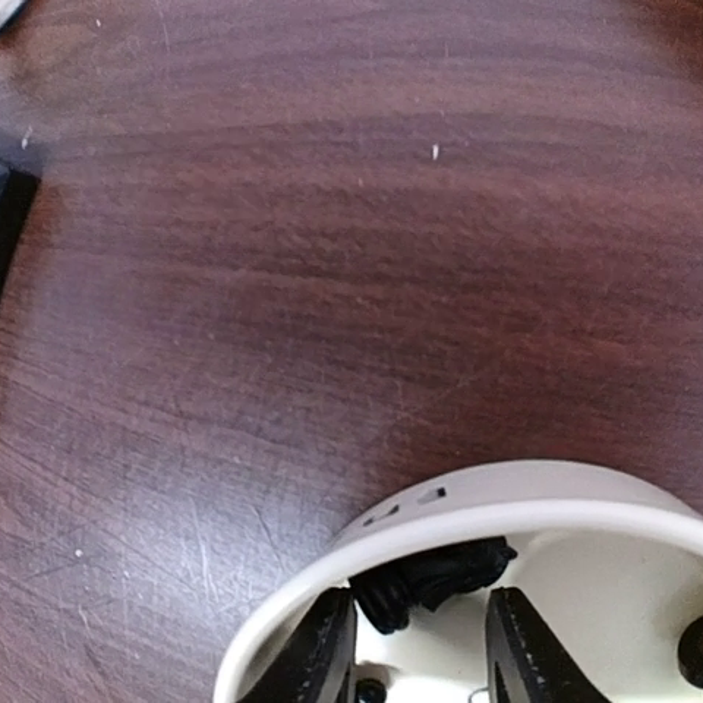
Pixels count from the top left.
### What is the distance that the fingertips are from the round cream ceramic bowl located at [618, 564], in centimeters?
approx. 4.2 centimeters

